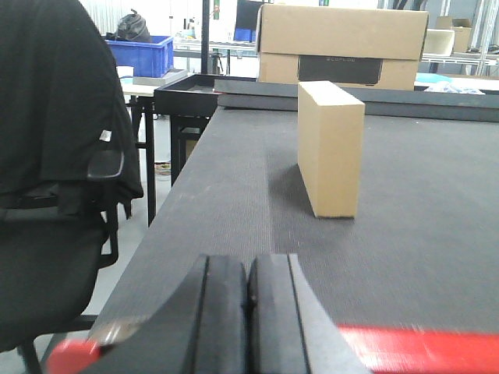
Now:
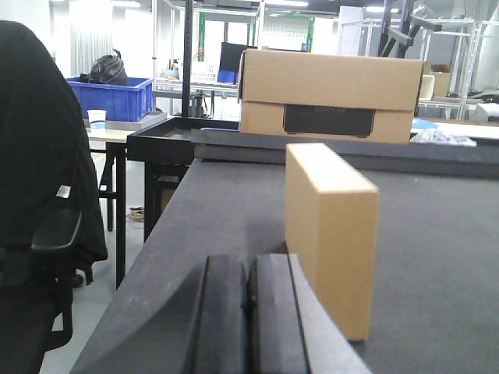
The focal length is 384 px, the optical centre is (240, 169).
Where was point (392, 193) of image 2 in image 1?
[393, 132]
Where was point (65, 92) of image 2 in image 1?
[102, 46]
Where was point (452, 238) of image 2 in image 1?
[438, 162]
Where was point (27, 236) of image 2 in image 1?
[78, 172]
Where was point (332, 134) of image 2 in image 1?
[342, 82]
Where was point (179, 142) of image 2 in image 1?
[202, 95]
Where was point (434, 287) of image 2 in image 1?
[414, 191]
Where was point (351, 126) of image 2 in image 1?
[360, 75]
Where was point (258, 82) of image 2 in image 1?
[275, 35]
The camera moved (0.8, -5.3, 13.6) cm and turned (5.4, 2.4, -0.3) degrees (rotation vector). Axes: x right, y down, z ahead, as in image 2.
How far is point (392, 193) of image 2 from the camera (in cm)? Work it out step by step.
Same point in image 1: (393, 132)
Lens distortion: small
Corrected for the turn = (393, 132) rotated by (-5.4, -2.4, 0.3) degrees = (374, 169)
Shift in y = 169 - 193 = -24 px
Pixels from centre = 169 - 169 = 0 px
Depth = (focal length * move down - pixels from centre * move ahead) / shift = (384 * (-5.3) - 0 * 13.6) / (-24) = (-2035.2 - 0) / (-24) = -2035.2 / (-24) = 84.8 cm
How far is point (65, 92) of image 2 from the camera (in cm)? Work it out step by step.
Same point in image 1: (102, 46)
Lens distortion: small
Corrected for the turn = (102, 46) rotated by (-5.4, -2.4, 0.3) degrees = (88, 82)
Shift in x = 88 - 65 = 23 px
Pixels from centre = 88 - 240 = -152 px
Depth = (focal length * move right - pixels from centre * move ahead) / shift = (384 * 0.8 - (-152) * 13.6) / 23 = (307.2 - (-2067.2)) / 23 = 2374.4 / 23 = 103.2 cm
